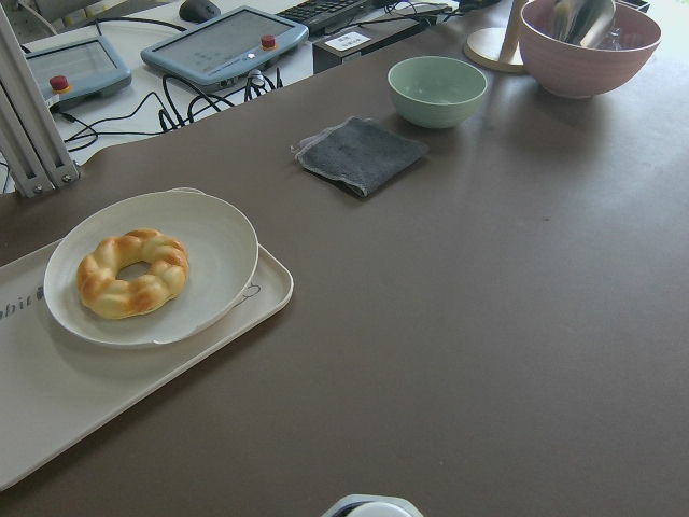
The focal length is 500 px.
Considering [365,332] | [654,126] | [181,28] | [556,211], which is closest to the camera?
[365,332]

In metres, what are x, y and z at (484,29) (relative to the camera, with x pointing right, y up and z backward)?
(0.250, 0.414, -0.893)

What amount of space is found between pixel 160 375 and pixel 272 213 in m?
0.222

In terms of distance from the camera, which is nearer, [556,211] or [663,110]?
[556,211]

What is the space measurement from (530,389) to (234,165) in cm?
42.9

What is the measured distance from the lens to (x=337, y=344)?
45.2 cm

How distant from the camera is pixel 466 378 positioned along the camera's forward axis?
430mm

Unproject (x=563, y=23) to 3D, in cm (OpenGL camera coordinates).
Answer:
(31.7, 34.5, -72.3)

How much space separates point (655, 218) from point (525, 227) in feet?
0.508

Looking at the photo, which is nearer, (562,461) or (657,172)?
(562,461)

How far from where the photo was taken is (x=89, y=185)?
601 millimetres

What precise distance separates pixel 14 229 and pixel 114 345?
0.234 m

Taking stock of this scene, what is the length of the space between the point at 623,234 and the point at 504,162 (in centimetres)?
16.8

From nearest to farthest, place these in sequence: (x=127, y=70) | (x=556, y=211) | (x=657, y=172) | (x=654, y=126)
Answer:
1. (x=556, y=211)
2. (x=657, y=172)
3. (x=654, y=126)
4. (x=127, y=70)

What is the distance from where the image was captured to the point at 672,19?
0.968 meters

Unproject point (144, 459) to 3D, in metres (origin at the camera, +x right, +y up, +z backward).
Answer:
(-0.152, -0.150, -0.379)

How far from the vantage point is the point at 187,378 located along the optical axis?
0.427m

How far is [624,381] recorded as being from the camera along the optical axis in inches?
16.90

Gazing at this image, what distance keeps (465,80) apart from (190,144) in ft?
1.283

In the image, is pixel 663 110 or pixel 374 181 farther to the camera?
pixel 663 110

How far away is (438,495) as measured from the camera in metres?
0.364

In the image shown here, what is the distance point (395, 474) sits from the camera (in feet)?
1.228

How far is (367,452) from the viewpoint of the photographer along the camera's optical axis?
38.5 centimetres
